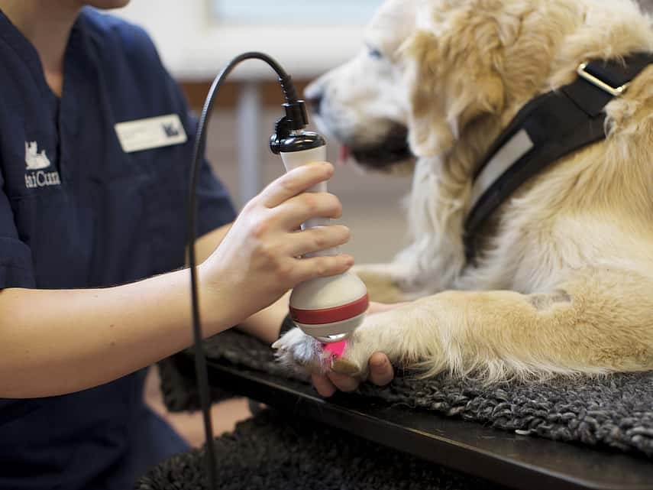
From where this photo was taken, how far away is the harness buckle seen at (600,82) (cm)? 103.6 centimeters
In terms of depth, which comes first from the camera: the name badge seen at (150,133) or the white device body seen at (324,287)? the white device body
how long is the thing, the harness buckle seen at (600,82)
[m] 0.053 meters
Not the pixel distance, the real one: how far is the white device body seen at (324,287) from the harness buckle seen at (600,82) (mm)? 410 millimeters
